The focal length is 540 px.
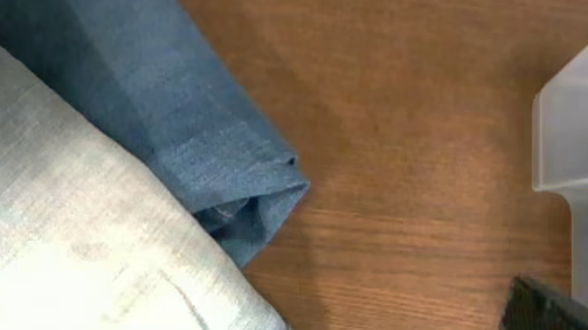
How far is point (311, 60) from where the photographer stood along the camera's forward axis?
12.83 inches

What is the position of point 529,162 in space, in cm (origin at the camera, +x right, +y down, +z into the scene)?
(13.4, -0.2, 32.1)

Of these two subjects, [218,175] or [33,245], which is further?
[218,175]

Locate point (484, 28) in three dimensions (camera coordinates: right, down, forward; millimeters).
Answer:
(118, -85, 338)

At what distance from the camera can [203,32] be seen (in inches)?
12.80

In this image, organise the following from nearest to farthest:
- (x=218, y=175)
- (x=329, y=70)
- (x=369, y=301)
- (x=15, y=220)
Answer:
(x=15, y=220)
(x=218, y=175)
(x=369, y=301)
(x=329, y=70)

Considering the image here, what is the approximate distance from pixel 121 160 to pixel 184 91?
5.1cm

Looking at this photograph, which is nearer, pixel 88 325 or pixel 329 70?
pixel 88 325

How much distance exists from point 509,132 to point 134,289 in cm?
22.8

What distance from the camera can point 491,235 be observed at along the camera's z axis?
0.311 m

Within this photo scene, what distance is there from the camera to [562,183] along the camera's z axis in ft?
0.941

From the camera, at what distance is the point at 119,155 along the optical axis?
0.235 m

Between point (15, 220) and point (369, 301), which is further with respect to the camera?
point (369, 301)

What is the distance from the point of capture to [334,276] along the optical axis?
300 mm

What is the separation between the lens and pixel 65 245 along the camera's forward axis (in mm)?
219

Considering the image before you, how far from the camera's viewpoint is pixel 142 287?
0.754ft

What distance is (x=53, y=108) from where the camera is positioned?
22.6cm

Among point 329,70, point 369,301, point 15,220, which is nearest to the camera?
point 15,220

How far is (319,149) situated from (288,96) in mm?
37

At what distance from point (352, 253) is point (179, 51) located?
144 mm

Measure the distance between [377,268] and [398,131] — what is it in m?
0.079

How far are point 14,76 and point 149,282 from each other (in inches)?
4.23

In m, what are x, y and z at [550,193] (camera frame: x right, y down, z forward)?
(0.144, 0.016, 0.319)
